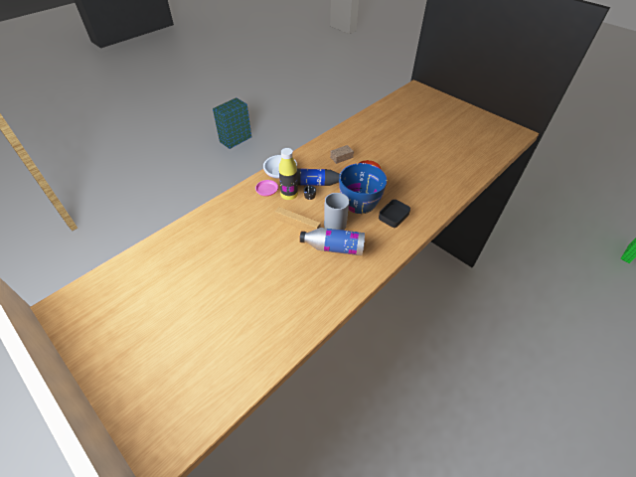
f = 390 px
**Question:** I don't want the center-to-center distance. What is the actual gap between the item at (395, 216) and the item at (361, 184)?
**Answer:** about 1.9 centimetres

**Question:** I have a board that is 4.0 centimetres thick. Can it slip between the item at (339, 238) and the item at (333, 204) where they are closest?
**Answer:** nope

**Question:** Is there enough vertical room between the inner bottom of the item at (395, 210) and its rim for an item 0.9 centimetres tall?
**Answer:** yep

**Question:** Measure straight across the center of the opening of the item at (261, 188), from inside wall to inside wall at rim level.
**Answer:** about 6.2 centimetres

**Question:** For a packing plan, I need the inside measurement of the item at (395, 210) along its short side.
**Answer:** about 5.8 centimetres

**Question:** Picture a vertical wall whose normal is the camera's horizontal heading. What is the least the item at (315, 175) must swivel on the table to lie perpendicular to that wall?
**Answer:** about 89°

